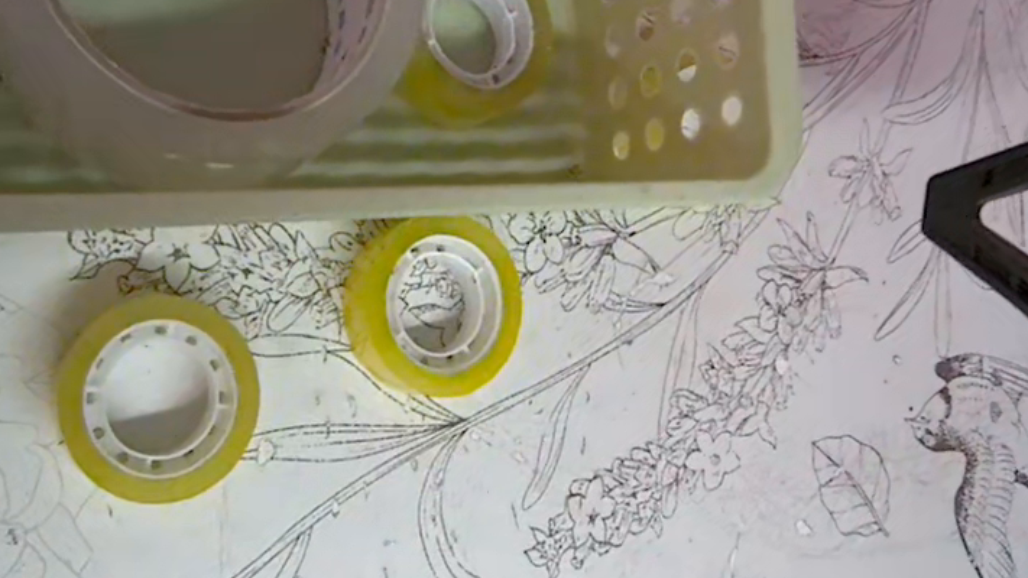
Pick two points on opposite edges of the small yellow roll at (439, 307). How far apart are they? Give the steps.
Physical span ≈ 5.0 cm
Opposite edges: (344, 307), (521, 307)
Apparent span = 521 - 344 = 177 px
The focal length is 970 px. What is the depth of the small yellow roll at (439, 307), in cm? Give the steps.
Depth = focal length × physical span / apparent span = 970 × 5.0 / 177 = 27.4 cm
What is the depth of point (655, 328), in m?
0.324
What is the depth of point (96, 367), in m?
0.229
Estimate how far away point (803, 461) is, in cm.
35.1
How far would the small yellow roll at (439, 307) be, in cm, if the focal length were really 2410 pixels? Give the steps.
Depth = focal length × physical span / apparent span = 2410 × 5.0 / 177 = 68.1 cm
